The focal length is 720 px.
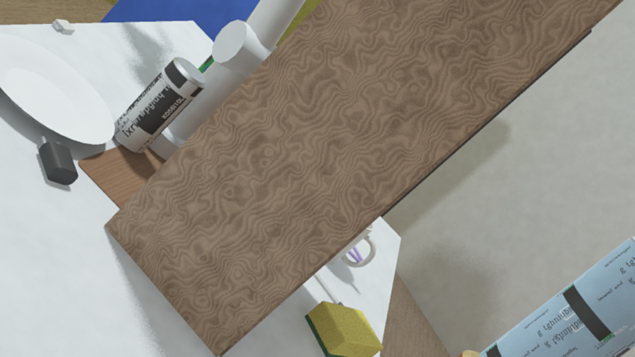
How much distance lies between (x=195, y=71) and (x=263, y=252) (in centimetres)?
30.6

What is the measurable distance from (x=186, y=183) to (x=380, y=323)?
0.55m

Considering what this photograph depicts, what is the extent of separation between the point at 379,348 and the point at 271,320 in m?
0.19

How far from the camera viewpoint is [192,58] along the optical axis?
142.7 centimetres

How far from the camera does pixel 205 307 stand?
75.0 cm

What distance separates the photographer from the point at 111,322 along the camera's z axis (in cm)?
66.9

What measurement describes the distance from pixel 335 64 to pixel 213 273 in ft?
0.82

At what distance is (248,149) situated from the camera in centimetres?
71.7

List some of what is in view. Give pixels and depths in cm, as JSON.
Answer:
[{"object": "sponge", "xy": [342, 331], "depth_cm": 95.1}, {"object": "plug", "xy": [63, 26], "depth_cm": 104.0}, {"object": "pencil", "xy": [327, 289], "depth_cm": 110.0}, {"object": "can", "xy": [158, 105], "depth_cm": 90.4}]

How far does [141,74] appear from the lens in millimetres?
1161

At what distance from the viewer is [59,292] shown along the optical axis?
25.36 inches

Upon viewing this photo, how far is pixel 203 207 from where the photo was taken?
2.418 feet

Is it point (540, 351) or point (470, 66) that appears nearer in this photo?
point (540, 351)

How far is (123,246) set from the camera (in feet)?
2.52

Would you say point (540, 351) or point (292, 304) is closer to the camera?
point (540, 351)

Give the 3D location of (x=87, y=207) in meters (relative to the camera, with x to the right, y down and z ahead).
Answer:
(-0.248, 0.031, 0.774)

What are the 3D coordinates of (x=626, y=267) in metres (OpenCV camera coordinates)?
(0.187, 0.054, 0.436)

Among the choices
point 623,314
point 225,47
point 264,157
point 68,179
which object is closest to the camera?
point 623,314
